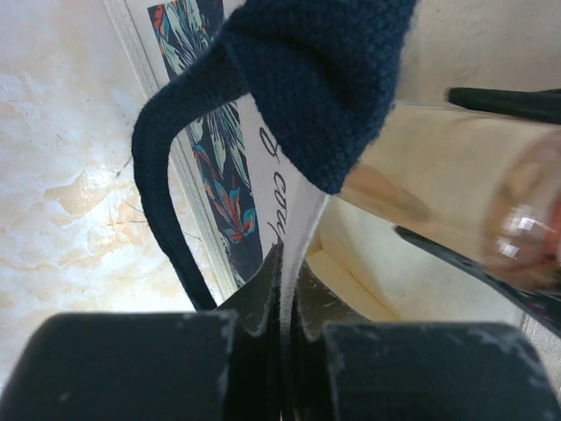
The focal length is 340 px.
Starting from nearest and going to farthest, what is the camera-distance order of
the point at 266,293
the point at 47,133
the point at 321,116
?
the point at 321,116 < the point at 266,293 < the point at 47,133

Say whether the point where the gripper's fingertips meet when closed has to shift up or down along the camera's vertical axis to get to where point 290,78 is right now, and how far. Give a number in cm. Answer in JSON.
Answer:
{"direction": "up", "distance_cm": 4.3}

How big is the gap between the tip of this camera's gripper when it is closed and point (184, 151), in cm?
14.9

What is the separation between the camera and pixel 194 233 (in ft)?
1.020

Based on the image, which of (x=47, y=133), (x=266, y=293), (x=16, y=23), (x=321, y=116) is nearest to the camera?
(x=321, y=116)

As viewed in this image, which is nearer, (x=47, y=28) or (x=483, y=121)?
(x=483, y=121)

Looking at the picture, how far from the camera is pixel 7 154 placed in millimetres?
223

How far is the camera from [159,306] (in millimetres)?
317

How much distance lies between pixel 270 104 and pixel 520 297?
4.16 inches

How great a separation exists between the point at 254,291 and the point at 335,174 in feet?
0.146

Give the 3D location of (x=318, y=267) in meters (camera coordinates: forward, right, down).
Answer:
(0.363, 0.036, 0.060)

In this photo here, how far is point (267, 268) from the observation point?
0.383ft

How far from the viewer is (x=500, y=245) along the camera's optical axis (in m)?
0.100

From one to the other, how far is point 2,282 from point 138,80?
17.8 centimetres

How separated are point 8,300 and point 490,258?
31.3 centimetres

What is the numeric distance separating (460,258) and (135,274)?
0.262 metres

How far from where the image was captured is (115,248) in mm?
279

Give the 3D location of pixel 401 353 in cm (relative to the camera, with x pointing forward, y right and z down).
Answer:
(3.1, 1.1, 1.3)

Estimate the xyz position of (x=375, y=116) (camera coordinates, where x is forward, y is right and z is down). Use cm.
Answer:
(6.2, 1.6, -1.7)

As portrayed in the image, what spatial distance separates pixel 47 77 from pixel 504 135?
0.258 m

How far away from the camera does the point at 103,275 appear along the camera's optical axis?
282 mm

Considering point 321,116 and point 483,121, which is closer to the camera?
point 321,116

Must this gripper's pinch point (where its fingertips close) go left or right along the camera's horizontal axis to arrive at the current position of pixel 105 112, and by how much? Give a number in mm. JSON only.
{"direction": "left", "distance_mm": 129}

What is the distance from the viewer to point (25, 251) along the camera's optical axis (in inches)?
9.75

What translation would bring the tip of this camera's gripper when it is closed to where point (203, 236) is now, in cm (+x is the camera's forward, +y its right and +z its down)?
(16.1, -7.4, 0.4)

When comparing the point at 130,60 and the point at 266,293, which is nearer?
the point at 266,293

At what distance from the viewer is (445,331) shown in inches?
1.26
